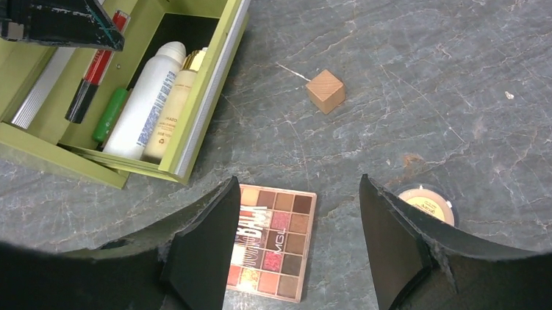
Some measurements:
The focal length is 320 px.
- Looking from the gripper camera, is the square pink-brown eyeshadow palette or the beige bottle the one closer to the fingertips?
- The square pink-brown eyeshadow palette
- Pick the one farther from the gripper's fingertips: the drawer near (192, 15) or the small wooden cube near (324, 88)?
- The drawer
- Tell me, which is closer to the gripper's fingertips: the olive-green box near (51, 147) or the round peach compact?
- The round peach compact
